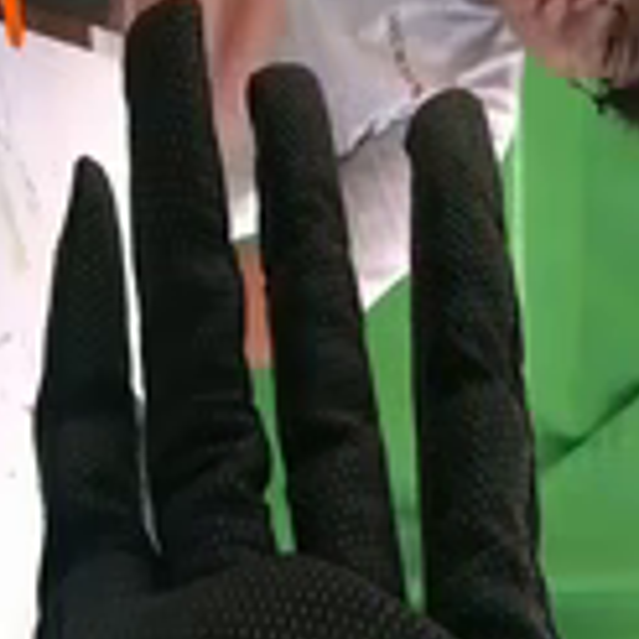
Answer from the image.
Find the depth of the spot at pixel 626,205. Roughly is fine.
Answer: roughly 1.4 m
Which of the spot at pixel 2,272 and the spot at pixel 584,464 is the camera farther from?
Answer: the spot at pixel 584,464
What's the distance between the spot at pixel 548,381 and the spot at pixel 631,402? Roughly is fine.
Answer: roughly 0.2 m
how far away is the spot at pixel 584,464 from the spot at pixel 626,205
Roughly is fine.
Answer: roughly 0.3 m
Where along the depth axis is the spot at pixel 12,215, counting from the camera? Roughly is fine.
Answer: roughly 0.2 m
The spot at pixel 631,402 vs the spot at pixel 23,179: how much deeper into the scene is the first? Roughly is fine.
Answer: roughly 1.2 m
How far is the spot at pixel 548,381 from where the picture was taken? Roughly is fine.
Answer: roughly 1.4 m
